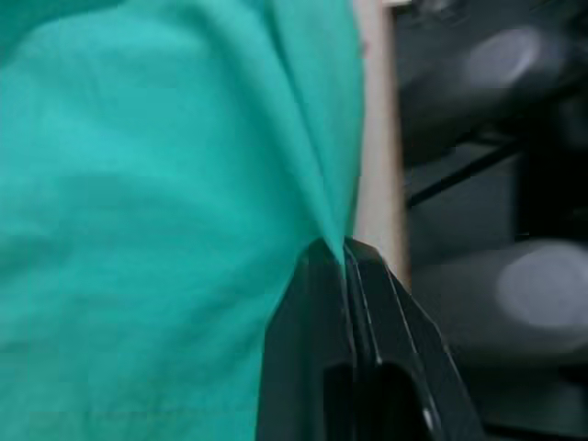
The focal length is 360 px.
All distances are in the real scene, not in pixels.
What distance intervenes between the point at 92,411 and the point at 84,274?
0.037 m

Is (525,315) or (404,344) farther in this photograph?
(525,315)

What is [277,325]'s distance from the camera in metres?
0.068

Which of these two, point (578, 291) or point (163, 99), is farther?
point (578, 291)

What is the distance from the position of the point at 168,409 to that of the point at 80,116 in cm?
10.2

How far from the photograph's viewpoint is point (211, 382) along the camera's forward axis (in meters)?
0.092

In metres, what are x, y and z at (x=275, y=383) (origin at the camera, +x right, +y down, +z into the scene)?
(-0.003, 0.027, 0.059)

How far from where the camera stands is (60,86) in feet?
0.434

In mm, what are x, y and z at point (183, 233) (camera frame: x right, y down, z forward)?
(-32, 4, 107)

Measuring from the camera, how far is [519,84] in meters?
0.352

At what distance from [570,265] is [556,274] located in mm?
11

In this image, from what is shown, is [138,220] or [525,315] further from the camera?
[525,315]

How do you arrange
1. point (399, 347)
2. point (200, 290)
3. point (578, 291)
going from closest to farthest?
point (399, 347) < point (200, 290) < point (578, 291)

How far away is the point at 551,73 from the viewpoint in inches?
13.24

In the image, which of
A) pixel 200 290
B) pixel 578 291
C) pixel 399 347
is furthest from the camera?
pixel 578 291

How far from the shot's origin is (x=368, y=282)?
71mm

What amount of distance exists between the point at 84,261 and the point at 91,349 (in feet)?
0.087

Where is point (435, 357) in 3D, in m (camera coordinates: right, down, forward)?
(0.024, 0.023, 0.060)

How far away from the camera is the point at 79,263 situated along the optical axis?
0.354ft

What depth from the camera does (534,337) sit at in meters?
0.273

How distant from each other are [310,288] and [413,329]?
0.79 inches

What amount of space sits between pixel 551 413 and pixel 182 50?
1.009 meters

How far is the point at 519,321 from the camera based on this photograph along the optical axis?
0.920 feet
